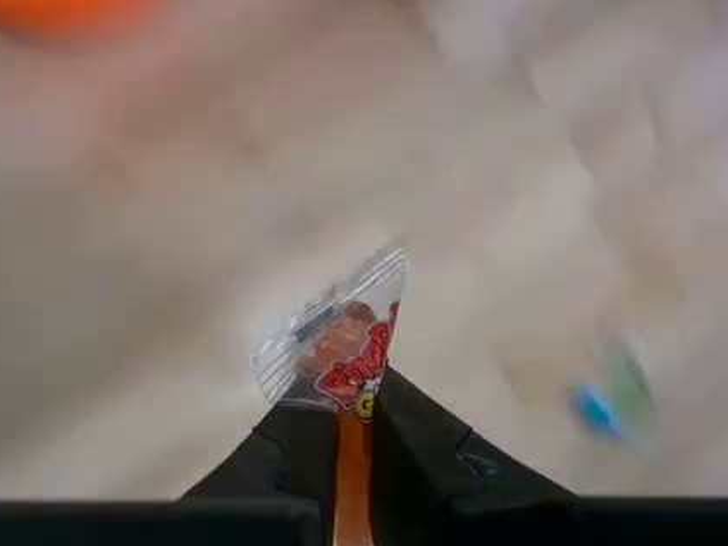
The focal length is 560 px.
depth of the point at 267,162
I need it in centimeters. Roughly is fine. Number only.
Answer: 33
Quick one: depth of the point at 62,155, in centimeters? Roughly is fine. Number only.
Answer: 29
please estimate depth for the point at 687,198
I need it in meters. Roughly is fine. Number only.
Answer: 0.45
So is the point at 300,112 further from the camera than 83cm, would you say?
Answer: no
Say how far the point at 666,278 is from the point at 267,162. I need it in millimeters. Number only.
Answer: 306
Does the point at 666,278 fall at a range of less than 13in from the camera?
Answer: no
